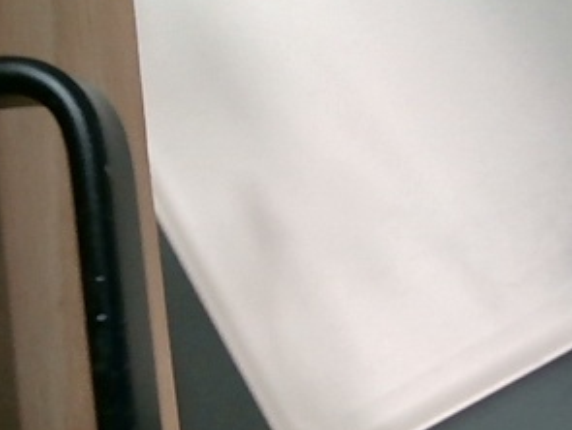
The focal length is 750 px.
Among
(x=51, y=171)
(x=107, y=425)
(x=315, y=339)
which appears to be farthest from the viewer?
(x=315, y=339)

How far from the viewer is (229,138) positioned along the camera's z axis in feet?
1.383

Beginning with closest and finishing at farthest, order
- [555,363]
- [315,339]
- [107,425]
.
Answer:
[107,425], [555,363], [315,339]

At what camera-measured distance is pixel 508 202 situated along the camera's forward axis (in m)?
0.385

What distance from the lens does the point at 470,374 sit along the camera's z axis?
1.268 feet

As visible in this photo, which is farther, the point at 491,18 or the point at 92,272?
the point at 491,18

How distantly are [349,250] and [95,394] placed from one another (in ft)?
0.915

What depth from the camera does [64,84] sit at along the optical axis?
0.485ft

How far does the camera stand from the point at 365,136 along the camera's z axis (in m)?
0.404

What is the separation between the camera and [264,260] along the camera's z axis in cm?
41.5

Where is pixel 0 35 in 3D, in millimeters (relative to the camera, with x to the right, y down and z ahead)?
(-64, -41, 184)

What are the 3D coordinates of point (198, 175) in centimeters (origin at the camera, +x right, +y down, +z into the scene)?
(-4.6, -2.2, 42.5)

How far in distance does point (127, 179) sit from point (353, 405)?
0.935 feet

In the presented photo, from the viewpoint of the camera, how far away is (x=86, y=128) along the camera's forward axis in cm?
14.4

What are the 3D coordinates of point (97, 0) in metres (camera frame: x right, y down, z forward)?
(-0.056, -0.065, 0.239)

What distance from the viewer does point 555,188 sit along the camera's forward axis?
14.93 inches

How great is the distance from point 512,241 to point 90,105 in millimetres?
286

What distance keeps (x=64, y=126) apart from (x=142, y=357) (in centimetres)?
4.5

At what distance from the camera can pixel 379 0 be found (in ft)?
1.328

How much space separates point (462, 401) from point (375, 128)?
15.4 cm

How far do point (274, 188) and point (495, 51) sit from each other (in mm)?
141

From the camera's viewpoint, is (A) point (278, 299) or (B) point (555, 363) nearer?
(B) point (555, 363)

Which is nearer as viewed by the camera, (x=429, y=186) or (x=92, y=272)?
(x=92, y=272)
